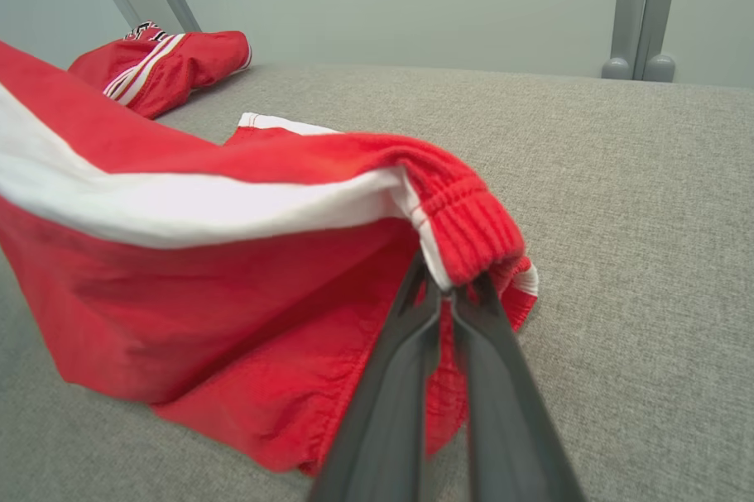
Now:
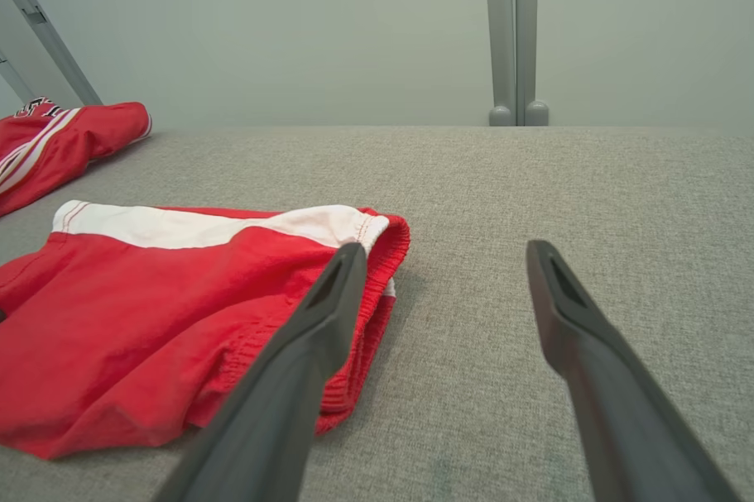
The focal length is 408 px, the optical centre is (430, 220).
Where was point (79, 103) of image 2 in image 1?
[180, 29]
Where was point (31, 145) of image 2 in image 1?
[138, 68]
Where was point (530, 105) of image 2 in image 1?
[654, 59]
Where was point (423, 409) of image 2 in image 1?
[554, 418]
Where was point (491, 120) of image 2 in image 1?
[604, 72]
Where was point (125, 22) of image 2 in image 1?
out of view
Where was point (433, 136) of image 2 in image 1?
[555, 87]
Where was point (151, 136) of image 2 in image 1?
[251, 68]
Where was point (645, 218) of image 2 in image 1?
out of view
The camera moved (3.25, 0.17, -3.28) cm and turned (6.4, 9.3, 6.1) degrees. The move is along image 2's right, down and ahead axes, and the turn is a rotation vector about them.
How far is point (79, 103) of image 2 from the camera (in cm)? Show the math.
Same point in image 1: (180, 29)
Lens distortion: too large to triangulate
Depth ~ 86.1 cm
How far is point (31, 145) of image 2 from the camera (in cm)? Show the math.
Same point in image 1: (138, 68)
Lens distortion: too large to triangulate
Depth ~ 38.8 cm
